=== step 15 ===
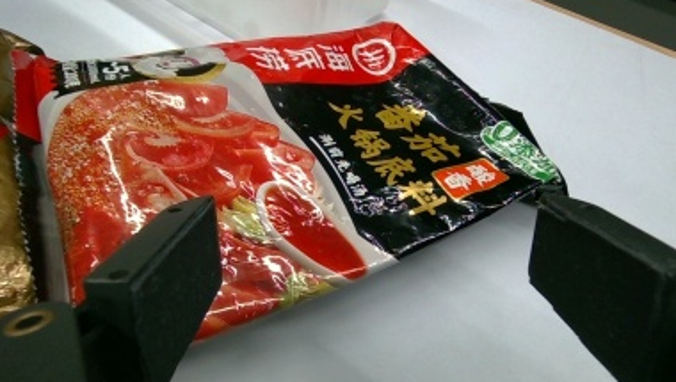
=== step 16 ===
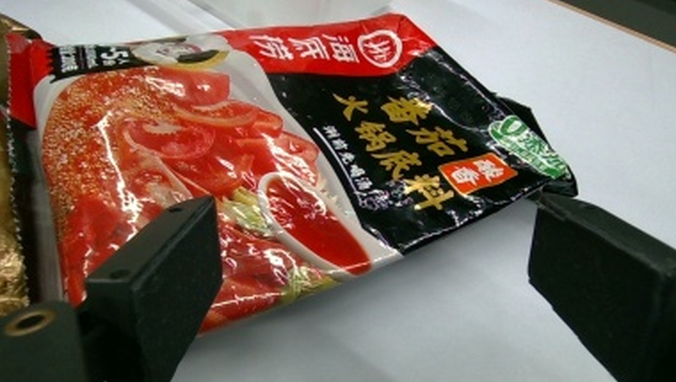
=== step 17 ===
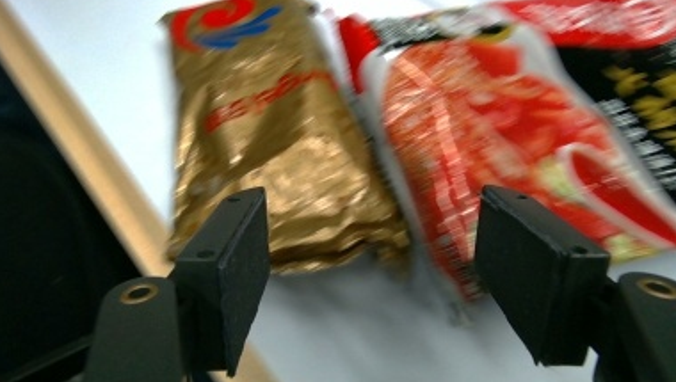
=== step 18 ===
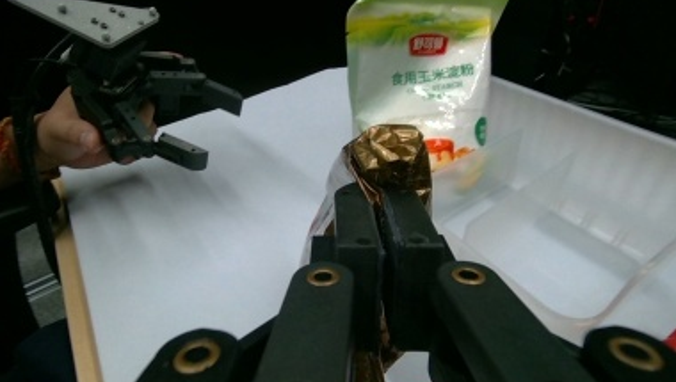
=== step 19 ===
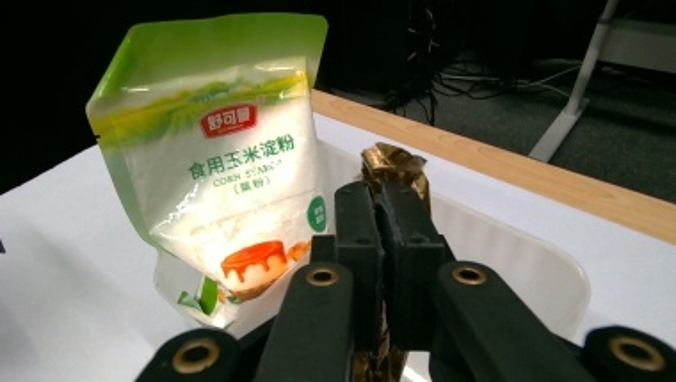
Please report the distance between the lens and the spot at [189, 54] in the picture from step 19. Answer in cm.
22.1
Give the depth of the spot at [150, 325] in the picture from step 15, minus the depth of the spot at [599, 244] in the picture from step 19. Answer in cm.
-24.5
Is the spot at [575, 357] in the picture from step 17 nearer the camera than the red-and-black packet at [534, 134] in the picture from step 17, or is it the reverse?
spot at [575, 357] in the picture from step 17
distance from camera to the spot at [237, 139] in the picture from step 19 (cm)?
26.0
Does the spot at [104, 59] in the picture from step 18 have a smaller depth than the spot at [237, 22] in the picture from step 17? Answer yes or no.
no
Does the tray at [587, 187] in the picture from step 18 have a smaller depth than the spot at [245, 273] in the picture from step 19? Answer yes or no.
no
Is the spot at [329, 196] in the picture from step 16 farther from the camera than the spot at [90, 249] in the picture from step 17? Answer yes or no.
no
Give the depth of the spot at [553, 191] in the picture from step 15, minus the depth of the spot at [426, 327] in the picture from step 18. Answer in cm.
9.2
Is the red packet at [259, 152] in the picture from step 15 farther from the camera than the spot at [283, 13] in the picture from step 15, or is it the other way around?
spot at [283, 13] in the picture from step 15
